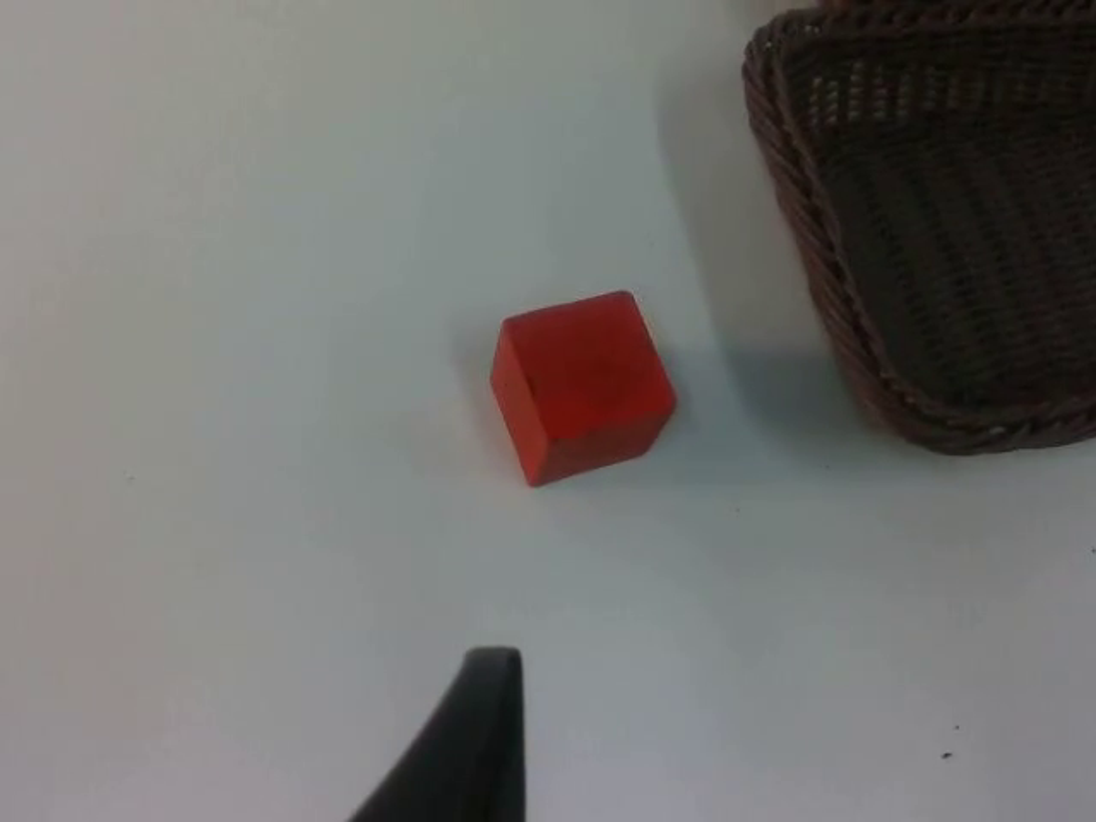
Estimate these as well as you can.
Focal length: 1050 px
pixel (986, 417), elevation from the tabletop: 6.5 centimetres.
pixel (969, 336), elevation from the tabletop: 1.6 centimetres.
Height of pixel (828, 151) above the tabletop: 1.7 centimetres.
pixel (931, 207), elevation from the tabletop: 1.5 centimetres.
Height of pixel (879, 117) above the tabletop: 2.4 centimetres.
